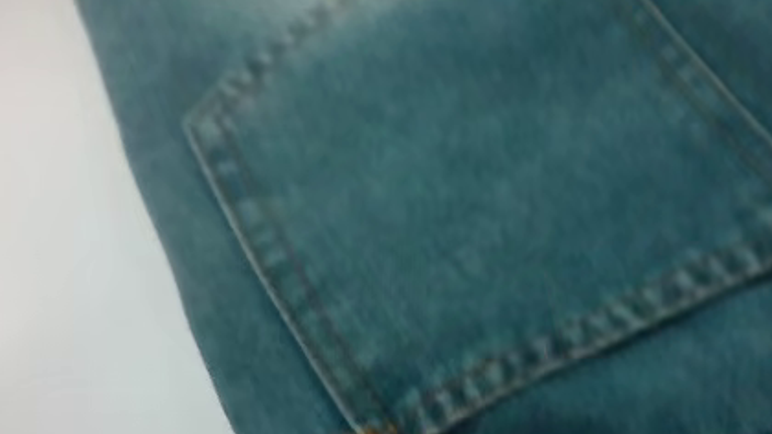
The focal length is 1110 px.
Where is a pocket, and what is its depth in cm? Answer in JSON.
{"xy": [482, 171], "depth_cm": 28.3}
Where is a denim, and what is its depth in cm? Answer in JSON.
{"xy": [583, 214], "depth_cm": 27.2}
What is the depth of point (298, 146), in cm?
29.6
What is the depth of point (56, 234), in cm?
30.7
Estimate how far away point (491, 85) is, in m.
0.293
